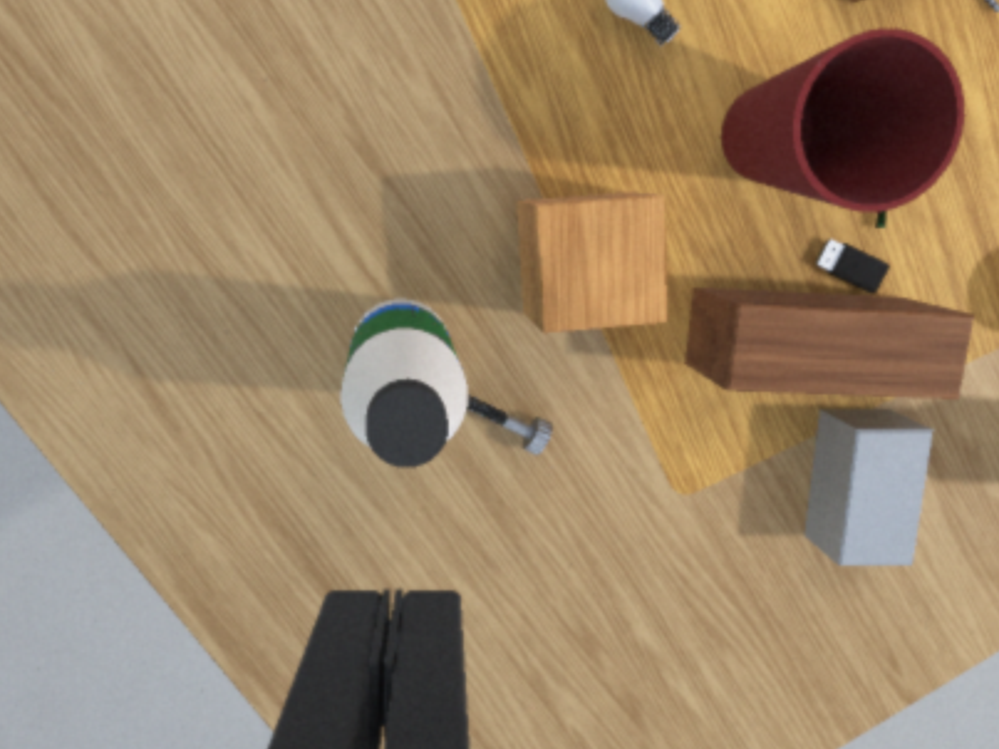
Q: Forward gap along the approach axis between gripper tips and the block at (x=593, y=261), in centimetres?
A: Around 20.7 centimetres
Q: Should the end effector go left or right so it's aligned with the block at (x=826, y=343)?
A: Right
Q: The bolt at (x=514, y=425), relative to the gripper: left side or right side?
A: Right
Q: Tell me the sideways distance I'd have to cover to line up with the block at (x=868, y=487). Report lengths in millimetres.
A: 229 millimetres to the right
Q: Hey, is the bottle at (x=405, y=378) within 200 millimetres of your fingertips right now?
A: Yes
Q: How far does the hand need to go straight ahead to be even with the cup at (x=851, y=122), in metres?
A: Around 0.230 metres
